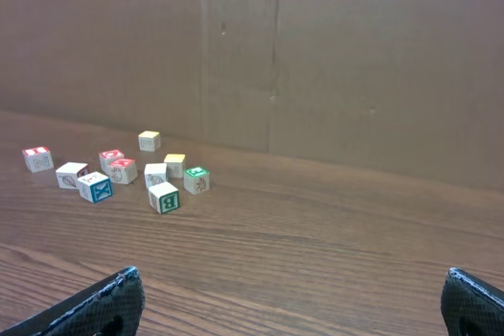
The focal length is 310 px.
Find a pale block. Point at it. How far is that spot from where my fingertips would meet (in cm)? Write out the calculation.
Where the fingertips would meet: at (289, 286), depth ≈ 9.5 cm
Pale block: at (73, 169), depth ≈ 45.5 cm
Ahead = object depth - fingertip depth = 45.5 - 9.5 = 36.0 cm
Right of the fingertips ≈ -32.0 cm
Down from the fingertips ≈ -3.8 cm
Distance = √(ahead² + right² + down²) = √(36.0² + (-32.0)² + (-3.8)²) = 48.3 cm
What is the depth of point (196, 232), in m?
0.398
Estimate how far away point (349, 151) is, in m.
0.613
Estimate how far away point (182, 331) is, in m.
0.274
